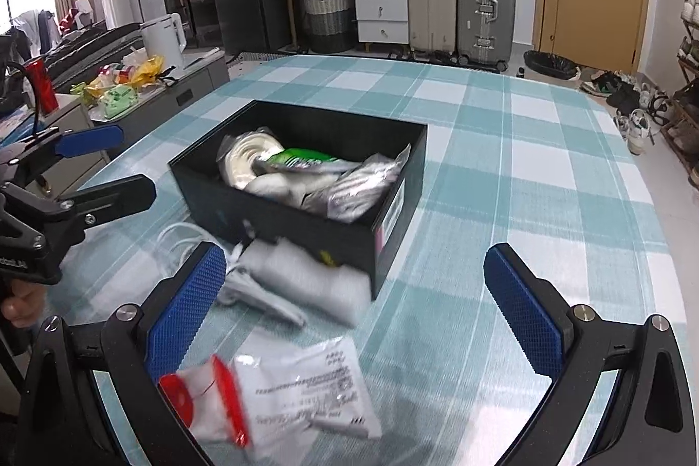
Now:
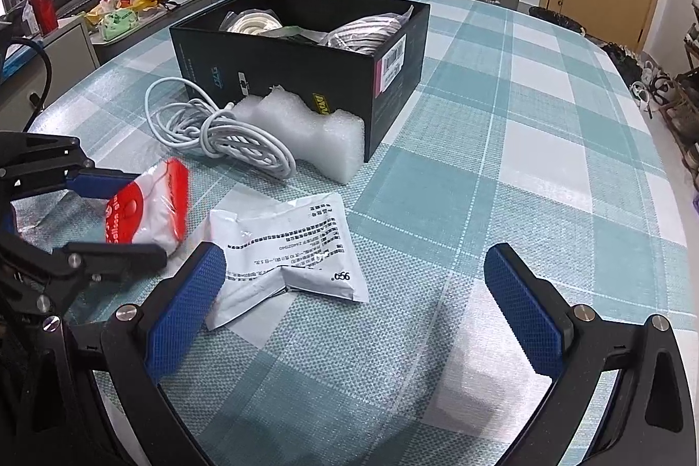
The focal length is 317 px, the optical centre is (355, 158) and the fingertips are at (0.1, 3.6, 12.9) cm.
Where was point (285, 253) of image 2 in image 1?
[307, 397]
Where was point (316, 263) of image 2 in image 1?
[335, 408]
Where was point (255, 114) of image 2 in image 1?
[264, 269]
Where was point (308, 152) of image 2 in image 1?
[319, 304]
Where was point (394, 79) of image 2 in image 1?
[396, 224]
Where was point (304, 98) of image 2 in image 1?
[311, 251]
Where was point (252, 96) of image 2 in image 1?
[259, 241]
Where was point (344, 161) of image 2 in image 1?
[353, 312]
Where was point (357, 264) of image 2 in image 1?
[371, 405]
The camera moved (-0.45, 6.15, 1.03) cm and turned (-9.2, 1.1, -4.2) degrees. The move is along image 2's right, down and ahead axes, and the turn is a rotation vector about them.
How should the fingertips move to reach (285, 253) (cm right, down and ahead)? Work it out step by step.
Match in image 1: (307, 397)
Lens distortion: too large to triangulate
Depth ≈ 14.6 cm
Right of the camera ≈ -3.4 cm
Down from the camera ≈ 4.6 cm
Offset = (right, down, depth) − fingertips = (-3.4, 4.6, 14.6) − (0.1, 3.6, 12.9) = (-3.5, 1.0, 1.7) cm
Between the fingers? maybe
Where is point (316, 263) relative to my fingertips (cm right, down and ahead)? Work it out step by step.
Match in image 1: (335, 408)
Lens distortion: too large to triangulate
Depth ≈ 13.9 cm
Right of the camera ≈ -1.8 cm
Down from the camera ≈ 4.8 cm
Offset = (right, down, depth) − fingertips = (-1.8, 4.8, 13.9) − (0.1, 3.6, 12.9) = (-1.9, 1.2, 1.0) cm
Between the fingers? maybe
